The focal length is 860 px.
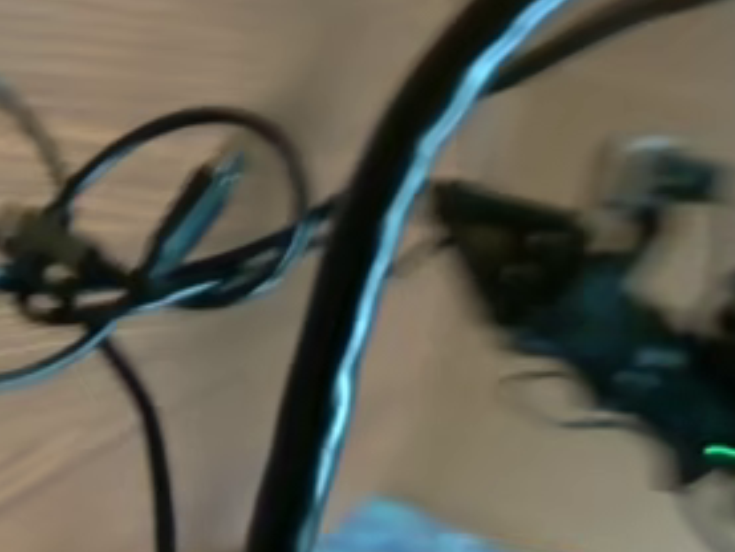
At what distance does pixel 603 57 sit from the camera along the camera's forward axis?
3.545 ft

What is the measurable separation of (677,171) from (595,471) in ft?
2.299

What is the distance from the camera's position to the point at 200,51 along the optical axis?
438 millimetres

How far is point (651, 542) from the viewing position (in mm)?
1076

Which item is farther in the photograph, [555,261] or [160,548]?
[160,548]

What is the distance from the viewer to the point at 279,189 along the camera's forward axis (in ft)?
1.874

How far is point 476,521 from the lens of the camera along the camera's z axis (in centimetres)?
115.0

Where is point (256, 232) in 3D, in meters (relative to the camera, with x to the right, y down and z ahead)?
(-0.074, -0.028, 0.561)

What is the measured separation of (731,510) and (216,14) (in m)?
0.358

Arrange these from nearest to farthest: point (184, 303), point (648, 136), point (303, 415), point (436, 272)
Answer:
point (303, 415) < point (184, 303) < point (436, 272) < point (648, 136)

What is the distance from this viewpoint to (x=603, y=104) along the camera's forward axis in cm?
108.8

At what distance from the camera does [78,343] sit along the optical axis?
416mm

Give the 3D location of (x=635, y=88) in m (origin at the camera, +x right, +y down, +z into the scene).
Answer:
(0.307, -0.216, 1.073)

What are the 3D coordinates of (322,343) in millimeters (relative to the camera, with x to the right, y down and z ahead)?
(-4, 6, 78)

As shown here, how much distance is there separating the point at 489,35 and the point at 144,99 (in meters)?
0.352

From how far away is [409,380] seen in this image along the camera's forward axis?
3.538 feet

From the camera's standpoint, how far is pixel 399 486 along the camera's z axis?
1.184 meters

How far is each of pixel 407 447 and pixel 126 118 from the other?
85.0 cm

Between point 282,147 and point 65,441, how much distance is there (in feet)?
0.760

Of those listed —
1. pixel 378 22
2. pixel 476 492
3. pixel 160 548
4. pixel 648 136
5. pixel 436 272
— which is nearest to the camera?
pixel 160 548

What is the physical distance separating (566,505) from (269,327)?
62.6 cm

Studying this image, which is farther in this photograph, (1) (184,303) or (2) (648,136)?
(2) (648,136)

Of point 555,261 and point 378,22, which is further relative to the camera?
point 378,22
